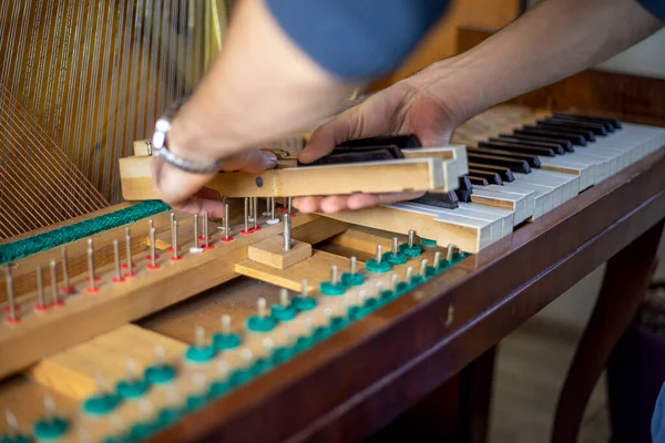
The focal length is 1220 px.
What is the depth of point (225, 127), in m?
0.924
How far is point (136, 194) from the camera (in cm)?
117.7
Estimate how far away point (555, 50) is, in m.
1.186
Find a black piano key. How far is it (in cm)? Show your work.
Position in the image: (357, 155)
Edges: (298, 162), (400, 151)
Apparent span = sqrt((400 - 298)^2 + (162 - 151)^2) = 103 px
Actual span: about 9.0 cm
Distance = focal length * actual span / apparent span = 1220 * 9.0 / 103 = 106.6 cm
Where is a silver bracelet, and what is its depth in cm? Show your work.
Position in the image: (172, 156)
Edges: (157, 120), (197, 173)
Apparent span = sqrt((197 - 157)^2 + (173 - 120)^2) = 66 px
Actual span: about 5.4 cm
Distance = focal length * actual span / apparent span = 1220 * 5.4 / 66 = 99.8 cm
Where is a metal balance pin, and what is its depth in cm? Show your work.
Position in the image: (10, 298)
Edges: (7, 266), (13, 322)
Apparent span = sqrt((13 - 7)^2 + (322 - 266)^2) = 56 px
Actual span: about 4.3 cm
Distance = focal length * actual span / apparent span = 1220 * 4.3 / 56 = 93.7 cm
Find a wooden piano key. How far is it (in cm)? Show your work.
Position in the image: (518, 147)
Edges: (478, 142), (555, 154)
Apparent span = sqrt((555 - 478)^2 + (154 - 142)^2) = 78 px
Actual span: about 8.9 cm
Distance = focal length * actual span / apparent span = 1220 * 8.9 / 78 = 139.2 cm
